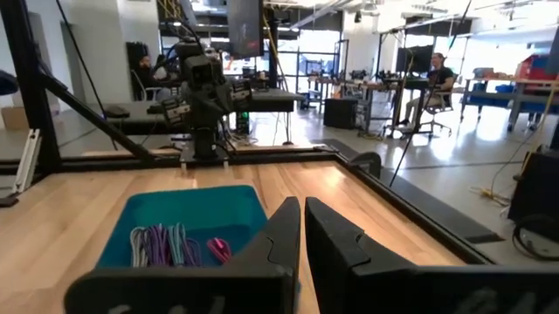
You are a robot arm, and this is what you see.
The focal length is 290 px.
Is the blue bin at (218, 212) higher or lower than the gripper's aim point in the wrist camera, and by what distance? 20.3 cm down
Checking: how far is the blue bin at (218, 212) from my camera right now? 48.8 cm
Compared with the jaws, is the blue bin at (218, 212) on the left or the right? left
